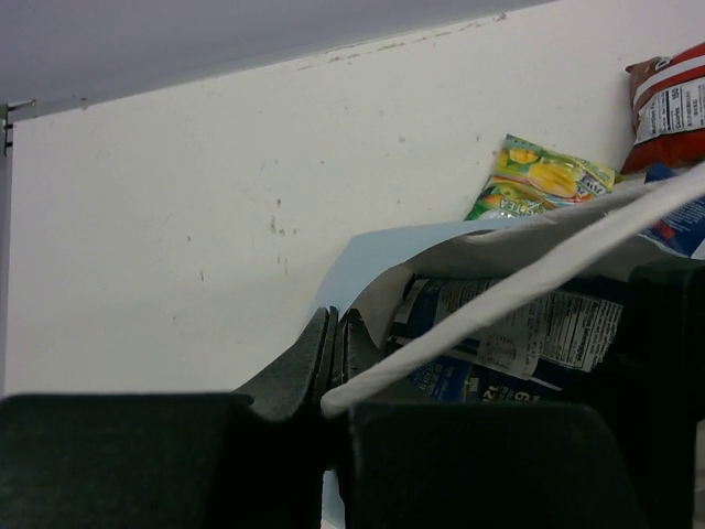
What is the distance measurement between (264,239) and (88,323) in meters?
0.204

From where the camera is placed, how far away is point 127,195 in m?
0.501

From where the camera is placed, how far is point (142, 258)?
472 millimetres

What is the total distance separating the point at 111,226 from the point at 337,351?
47.6 centimetres

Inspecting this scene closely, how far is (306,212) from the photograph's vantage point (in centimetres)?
48.3

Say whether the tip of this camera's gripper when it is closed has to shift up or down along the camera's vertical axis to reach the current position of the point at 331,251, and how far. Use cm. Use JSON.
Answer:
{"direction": "up", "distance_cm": 4.2}

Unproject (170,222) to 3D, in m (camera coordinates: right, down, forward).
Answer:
(-0.215, -0.052, 0.486)

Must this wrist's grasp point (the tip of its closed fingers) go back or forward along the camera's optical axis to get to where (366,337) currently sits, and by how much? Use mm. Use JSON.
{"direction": "back", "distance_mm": 30}

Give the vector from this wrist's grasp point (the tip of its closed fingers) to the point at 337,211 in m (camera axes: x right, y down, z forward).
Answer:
(-0.016, -0.088, 0.333)

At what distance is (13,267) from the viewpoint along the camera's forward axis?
1.563 feet

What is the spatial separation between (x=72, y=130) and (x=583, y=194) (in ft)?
2.000

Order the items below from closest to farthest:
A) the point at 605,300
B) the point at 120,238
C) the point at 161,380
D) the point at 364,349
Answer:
the point at 364,349
the point at 605,300
the point at 161,380
the point at 120,238

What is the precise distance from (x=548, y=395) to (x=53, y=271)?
20.00 inches

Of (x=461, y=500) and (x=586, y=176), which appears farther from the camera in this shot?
(x=586, y=176)

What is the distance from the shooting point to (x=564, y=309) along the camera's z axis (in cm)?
27.8

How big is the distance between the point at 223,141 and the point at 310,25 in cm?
20.1

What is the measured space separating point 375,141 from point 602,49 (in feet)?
1.062

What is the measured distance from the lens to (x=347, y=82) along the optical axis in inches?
21.43

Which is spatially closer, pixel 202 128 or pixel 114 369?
pixel 114 369

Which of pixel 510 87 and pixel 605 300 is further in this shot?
pixel 510 87

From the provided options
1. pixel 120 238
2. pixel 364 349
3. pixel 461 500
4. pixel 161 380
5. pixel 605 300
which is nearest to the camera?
pixel 461 500

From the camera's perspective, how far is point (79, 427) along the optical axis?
3.3cm

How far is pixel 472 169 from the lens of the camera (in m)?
0.493

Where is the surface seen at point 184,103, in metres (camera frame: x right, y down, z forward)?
(-0.223, -0.210, 0.543)

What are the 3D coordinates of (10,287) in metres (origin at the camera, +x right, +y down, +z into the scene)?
(-0.386, 0.021, 0.469)

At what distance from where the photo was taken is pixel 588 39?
0.553 m

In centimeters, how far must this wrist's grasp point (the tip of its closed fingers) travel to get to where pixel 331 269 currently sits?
30.1
